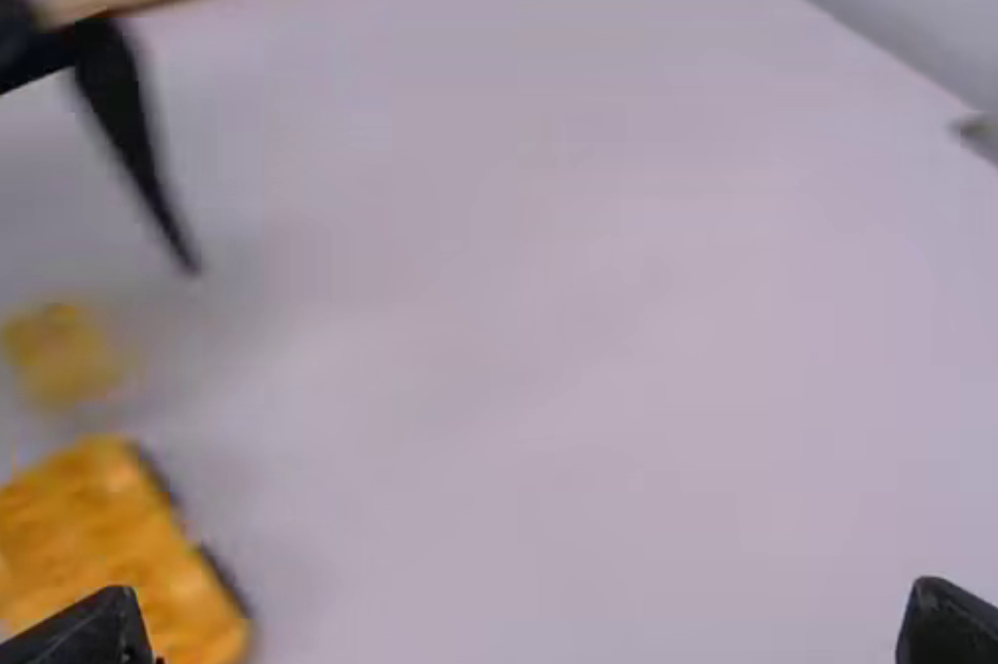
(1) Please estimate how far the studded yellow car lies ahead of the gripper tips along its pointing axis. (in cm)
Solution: approx. 11.9 centimetres
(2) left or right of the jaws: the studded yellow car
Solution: left
